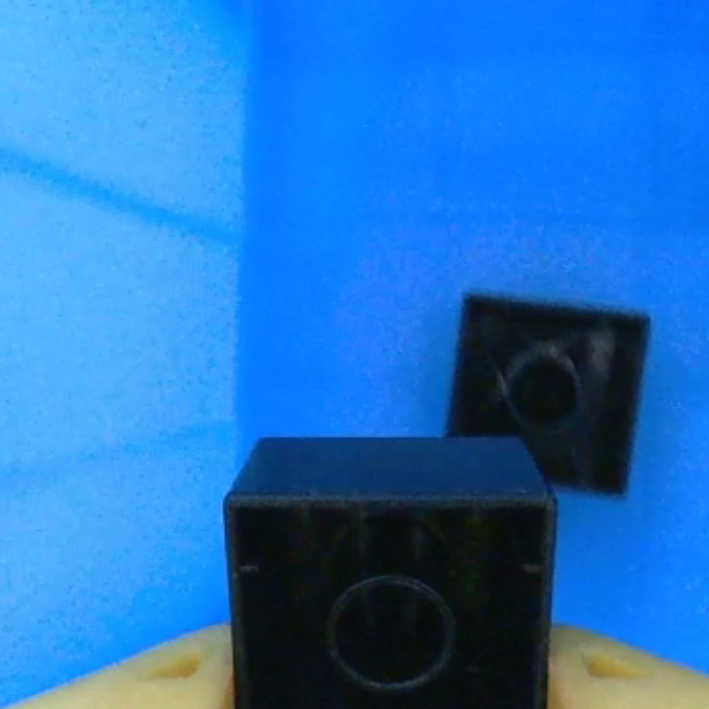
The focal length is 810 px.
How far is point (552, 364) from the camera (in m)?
0.136
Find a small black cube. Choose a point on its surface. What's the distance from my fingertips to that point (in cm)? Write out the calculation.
Where the fingertips would meet: at (391, 674), depth ≈ 9.3 cm
Small black cube: at (393, 560), depth ≈ 7.8 cm
Forward = object depth - fingertip depth = 7.8 - 9.3 = -1.5 cm
Right of the fingertips ≈ 0.0 cm
Down from the fingertips ≈ -1.7 cm
Straight-line distance = sqrt(forward^2 + right^2 + down^2) = sqrt((-1.5)^2 + 0.0^2 + (-1.7)^2) = 2.3 cm
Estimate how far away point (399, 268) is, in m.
0.162
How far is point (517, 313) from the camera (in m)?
0.137
